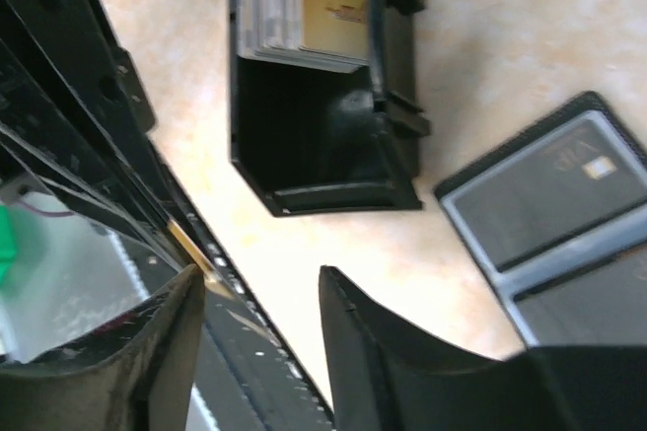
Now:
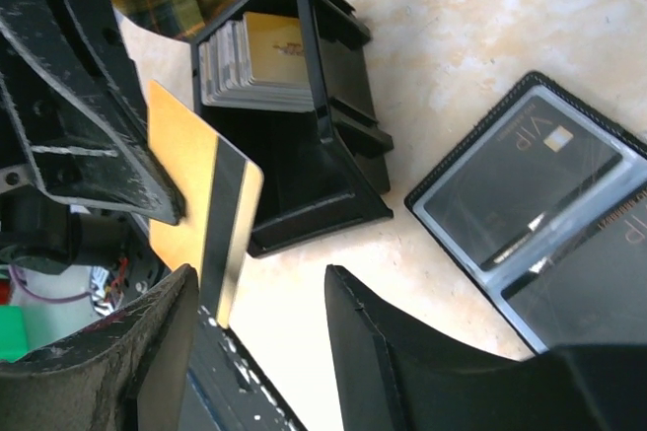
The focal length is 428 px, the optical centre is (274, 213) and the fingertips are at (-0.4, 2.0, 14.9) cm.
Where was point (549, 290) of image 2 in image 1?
[555, 303]
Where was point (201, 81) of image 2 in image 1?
[239, 28]
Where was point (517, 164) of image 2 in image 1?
[553, 183]
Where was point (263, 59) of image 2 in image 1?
[315, 23]
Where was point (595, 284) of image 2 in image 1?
[597, 306]
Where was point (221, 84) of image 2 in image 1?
[263, 39]
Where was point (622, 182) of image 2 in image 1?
out of view
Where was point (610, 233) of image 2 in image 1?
[622, 266]
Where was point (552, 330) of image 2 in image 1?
[549, 336]
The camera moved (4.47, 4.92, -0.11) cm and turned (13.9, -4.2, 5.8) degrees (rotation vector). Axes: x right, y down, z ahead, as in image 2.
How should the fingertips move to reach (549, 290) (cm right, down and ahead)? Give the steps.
Match in image 1: (555, 303)
Lens distortion: small
Corrected for the turn = (555, 303) rotated by (-13.9, 4.2, -5.8) degrees = (642, 392)
Shift in y = 392 − 290 = 102 px
Pixels from centre = 392 − 213 = 179 px
Depth = (focal length × move down − pixels from centre × move ahead) / shift = (428 × 4.92 − 179 × (-0.11)) / 102 = (2105.76 − (-19.69)) / 102 = 2125.45 / 102 = 20.8 cm
Right of the camera ≈ 13.5 cm
Down from the camera ≈ 3.8 cm
From the fingertips = (right, down, depth) − fingertips = (13.5, 3.8, 20.8) − (-0.4, 2.0, 14.9) = (13.9, 1.8, 5.9) cm
If I closed now, would that point be between the fingertips? no
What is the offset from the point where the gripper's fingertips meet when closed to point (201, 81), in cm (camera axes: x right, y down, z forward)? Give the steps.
Match in image 1: (239, 28)
Lens distortion: small
Corrected for the turn = (239, 28) rotated by (-13.9, 4.2, -5.8) degrees = (260, 144)
Shift in y = 144 − 81 = 63 px
Pixels from centre = 144 − 213 = -69 px
Depth = (focal length × move down − pixels from centre × move ahead) / shift = (428 × 4.92 − (-69) × (-0.11)) / 63 = (2105.76 − 7.59) / 63 = 2098.17 / 63 = 33.3 cm
Right of the camera = (x − centre x) × depth / focal length = (201 − 274) × 33.3 / 428 = -5.7 cm
Down from the camera = (y − centre y) × depth / focal length = (81 − 213) × 33.3 / 428 = -10.3 cm
From the fingertips = (right, down, depth) − fingertips = (-5.7, -10.3, 33.3) − (-0.4, 2.0, 14.9) = (-5.3, -12.3, 18.4) cm
If I closed now, would that point be between the fingertips? no
